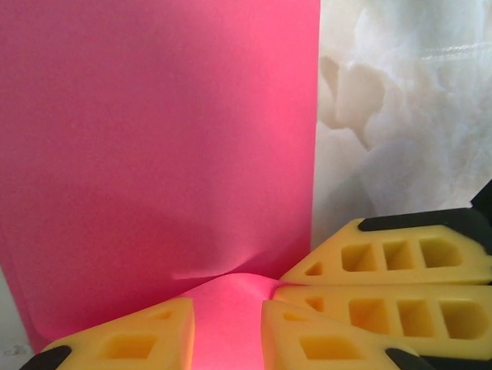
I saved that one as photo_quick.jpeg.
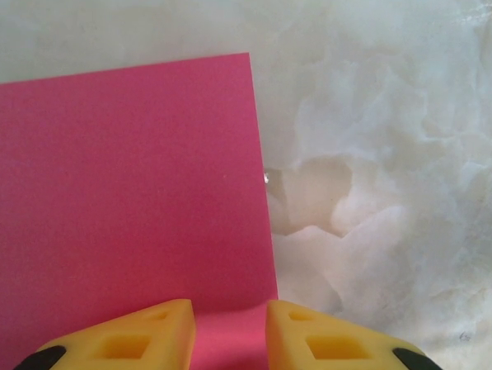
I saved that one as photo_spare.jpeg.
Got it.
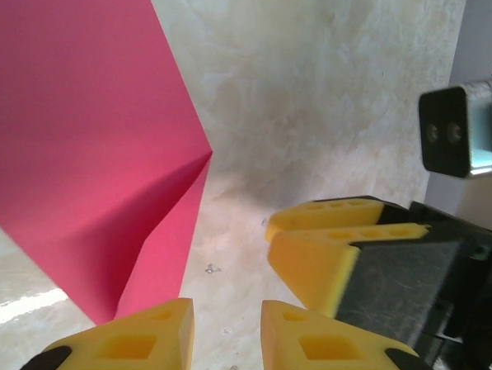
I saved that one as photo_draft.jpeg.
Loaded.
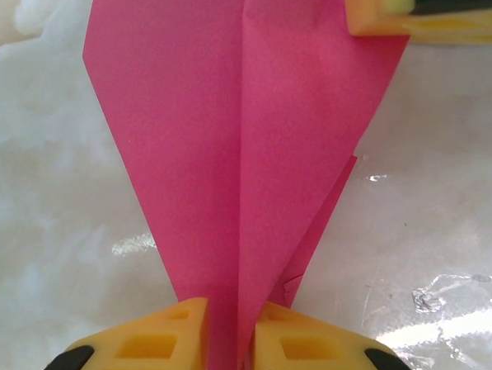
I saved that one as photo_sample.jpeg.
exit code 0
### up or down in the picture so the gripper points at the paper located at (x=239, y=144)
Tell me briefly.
Up, in its own frame.

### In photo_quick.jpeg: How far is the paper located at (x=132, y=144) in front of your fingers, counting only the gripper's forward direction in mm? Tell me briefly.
Around 7 mm to go.

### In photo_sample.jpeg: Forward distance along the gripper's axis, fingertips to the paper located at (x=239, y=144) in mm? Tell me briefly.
Roughly 27 mm.

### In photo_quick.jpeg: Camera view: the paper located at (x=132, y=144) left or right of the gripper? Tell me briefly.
Left!

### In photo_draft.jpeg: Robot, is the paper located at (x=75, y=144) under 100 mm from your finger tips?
yes

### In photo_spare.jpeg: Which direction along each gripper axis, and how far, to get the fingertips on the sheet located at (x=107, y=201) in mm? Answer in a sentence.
The fingertips need to go 29 mm to the left, 36 mm up and 0 mm forward.

